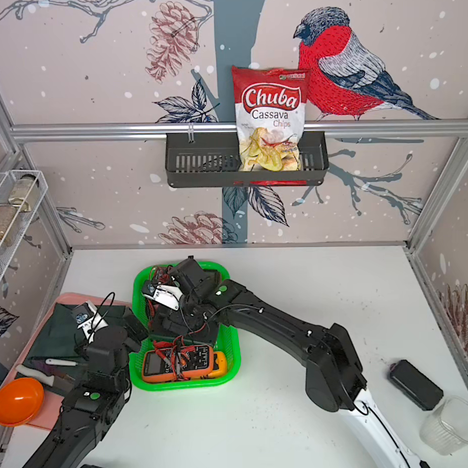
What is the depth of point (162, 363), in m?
0.881
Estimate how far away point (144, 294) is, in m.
0.834
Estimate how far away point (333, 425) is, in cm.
85.5
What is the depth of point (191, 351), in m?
0.884
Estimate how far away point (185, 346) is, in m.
0.901
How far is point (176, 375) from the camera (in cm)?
83.9
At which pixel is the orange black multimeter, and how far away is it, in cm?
(182, 362), 86.4 cm
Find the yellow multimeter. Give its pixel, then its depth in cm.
(219, 370), 89.6 cm
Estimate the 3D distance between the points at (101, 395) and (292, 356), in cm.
33.0
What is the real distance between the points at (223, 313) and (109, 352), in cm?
21.6
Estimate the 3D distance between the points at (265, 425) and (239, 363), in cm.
15.9
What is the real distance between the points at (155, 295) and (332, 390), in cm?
42.4
